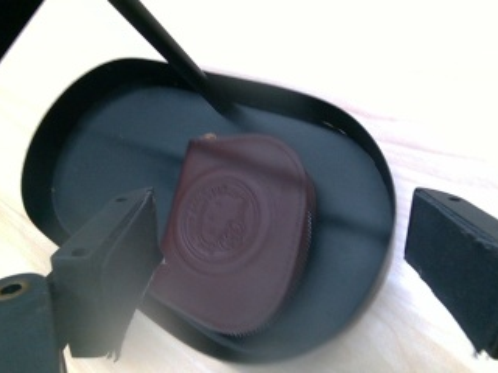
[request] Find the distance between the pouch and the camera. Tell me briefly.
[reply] Maybe 179 millimeters.
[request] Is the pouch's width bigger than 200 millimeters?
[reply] No
